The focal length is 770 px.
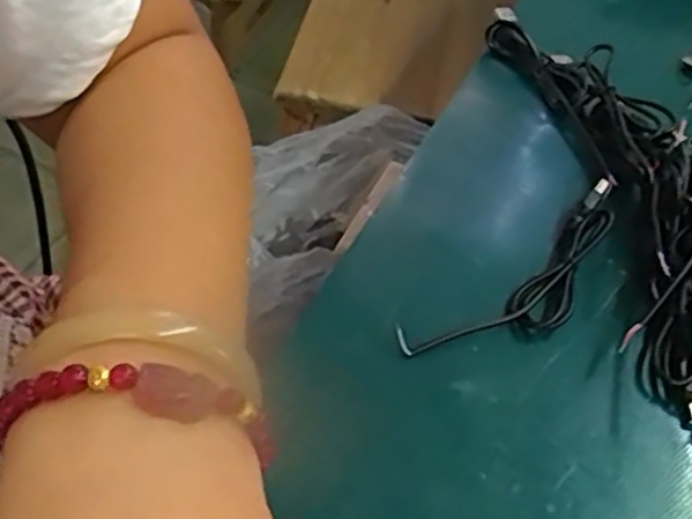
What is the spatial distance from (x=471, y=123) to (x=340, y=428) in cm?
22.6

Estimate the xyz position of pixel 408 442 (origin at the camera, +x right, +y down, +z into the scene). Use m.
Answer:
(0.024, 0.071, 0.297)

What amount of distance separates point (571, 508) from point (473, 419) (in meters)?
0.049

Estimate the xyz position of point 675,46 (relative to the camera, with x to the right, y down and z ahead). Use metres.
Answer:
(0.239, -0.154, 0.556)

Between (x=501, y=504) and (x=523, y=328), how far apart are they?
82 mm

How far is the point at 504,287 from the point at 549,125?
13.0cm

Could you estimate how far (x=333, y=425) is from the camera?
298mm

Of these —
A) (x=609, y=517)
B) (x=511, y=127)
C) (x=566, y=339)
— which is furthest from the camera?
(x=511, y=127)

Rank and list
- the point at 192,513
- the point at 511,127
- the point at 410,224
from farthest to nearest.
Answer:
1. the point at 511,127
2. the point at 410,224
3. the point at 192,513

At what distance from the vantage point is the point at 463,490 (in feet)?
0.946

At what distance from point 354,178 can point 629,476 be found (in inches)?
15.15

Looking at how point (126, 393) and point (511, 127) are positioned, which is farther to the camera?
point (511, 127)

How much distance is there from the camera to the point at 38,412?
0.164m

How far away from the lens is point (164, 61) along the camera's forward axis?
0.295m

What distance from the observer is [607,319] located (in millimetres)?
350

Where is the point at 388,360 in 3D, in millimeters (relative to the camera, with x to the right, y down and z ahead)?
(18, 42, 318)

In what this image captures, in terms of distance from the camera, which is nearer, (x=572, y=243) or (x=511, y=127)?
(x=572, y=243)

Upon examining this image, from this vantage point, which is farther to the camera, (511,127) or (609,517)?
(511,127)

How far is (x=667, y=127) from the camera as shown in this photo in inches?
15.75

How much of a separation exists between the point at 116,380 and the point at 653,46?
1.734 feet

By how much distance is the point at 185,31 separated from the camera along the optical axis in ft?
1.036

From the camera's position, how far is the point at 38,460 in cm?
15.6

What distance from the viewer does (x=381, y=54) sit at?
86.1cm
